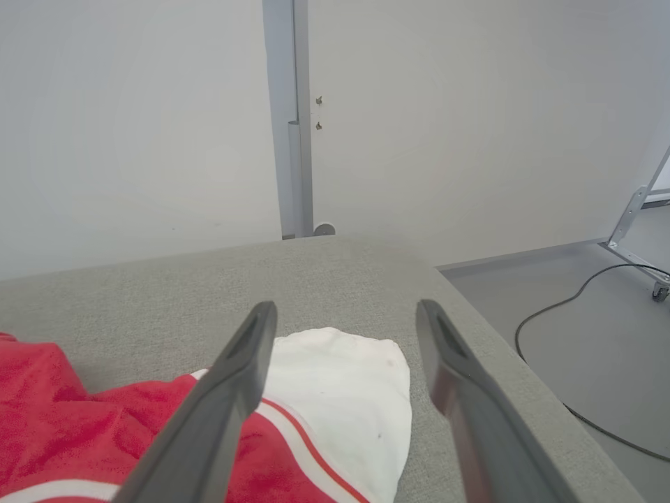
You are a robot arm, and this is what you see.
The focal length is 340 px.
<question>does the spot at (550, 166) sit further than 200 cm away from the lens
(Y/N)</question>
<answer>N</answer>
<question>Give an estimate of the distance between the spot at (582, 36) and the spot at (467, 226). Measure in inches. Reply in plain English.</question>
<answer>From the spot at (582, 36) to the spot at (467, 226) it is 16 in.</answer>
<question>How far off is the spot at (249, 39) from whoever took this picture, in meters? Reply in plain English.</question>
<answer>The spot at (249, 39) has a depth from the camera of 0.42 m.</answer>
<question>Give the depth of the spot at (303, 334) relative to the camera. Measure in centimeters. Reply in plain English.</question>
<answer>Along the camera's viewing axis, the spot at (303, 334) is 27 cm out.</answer>
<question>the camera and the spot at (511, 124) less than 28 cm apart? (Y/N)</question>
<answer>N</answer>
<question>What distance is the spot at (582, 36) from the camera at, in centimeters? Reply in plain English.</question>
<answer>Looking through the camera, the spot at (582, 36) is about 61 cm away.</answer>
